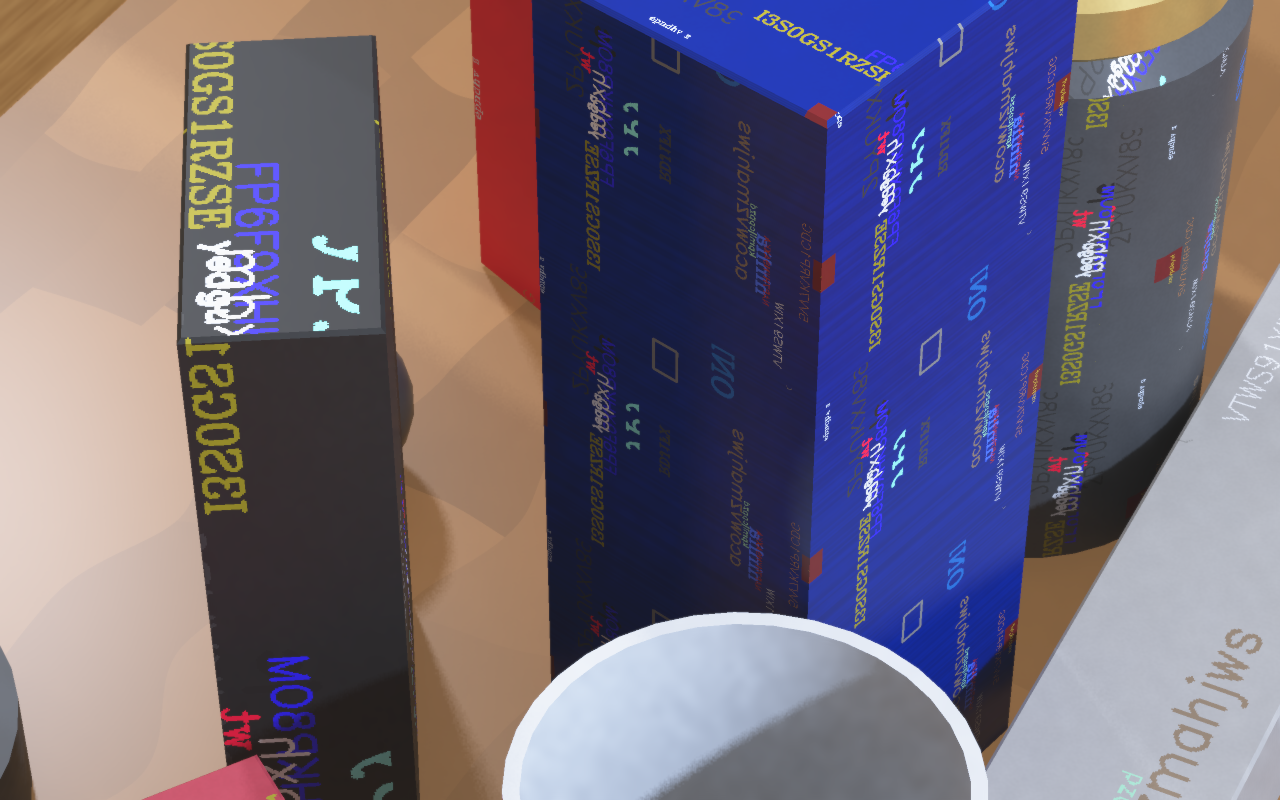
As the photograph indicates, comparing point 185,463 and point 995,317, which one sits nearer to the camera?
point 995,317

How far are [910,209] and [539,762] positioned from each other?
0.391 feet

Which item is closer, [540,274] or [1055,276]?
[540,274]

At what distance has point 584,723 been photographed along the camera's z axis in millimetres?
655

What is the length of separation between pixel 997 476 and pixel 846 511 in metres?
0.054

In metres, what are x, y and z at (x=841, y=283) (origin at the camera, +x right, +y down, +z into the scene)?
(0.034, -0.020, 0.612)

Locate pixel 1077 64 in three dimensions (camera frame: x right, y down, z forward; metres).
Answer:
(0.085, -0.065, 0.704)

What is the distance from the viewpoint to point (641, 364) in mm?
654

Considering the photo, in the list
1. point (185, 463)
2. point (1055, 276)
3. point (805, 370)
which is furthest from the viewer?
point (185, 463)

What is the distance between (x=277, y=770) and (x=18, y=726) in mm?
67

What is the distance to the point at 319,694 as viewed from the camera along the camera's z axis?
0.679m

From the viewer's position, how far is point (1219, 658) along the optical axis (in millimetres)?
722

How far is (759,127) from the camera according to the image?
596 millimetres

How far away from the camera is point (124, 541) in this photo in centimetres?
80.1

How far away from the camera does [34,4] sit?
2.225m

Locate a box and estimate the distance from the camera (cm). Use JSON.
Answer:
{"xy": [297, 414], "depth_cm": 63.1}

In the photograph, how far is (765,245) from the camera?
61.1 centimetres

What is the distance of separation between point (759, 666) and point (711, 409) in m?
0.051
